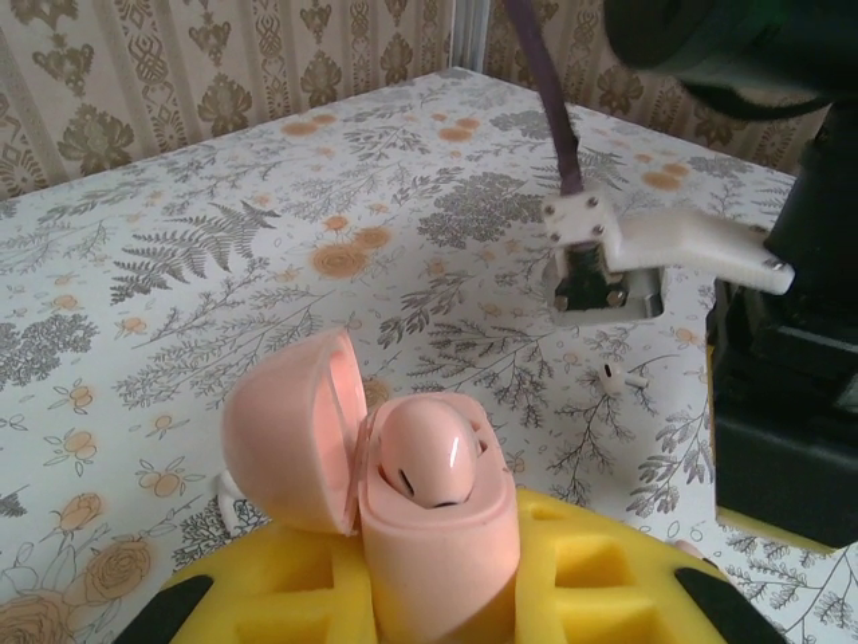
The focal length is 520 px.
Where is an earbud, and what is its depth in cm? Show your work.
Pixel: (431, 448)
Opposite edges: (425, 398), (433, 508)
Apparent size = √((433 − 425)² + (508 − 398)²) = 110 px
True size ≈ 1.4 cm
Depth = focal length × true size ÷ apparent size = 520 × 1.4 ÷ 110 = 6.6 cm
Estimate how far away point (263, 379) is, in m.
0.067
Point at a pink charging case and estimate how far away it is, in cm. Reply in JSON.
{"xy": [302, 446], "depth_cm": 5.7}
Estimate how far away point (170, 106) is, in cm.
53.8
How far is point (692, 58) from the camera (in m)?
0.107
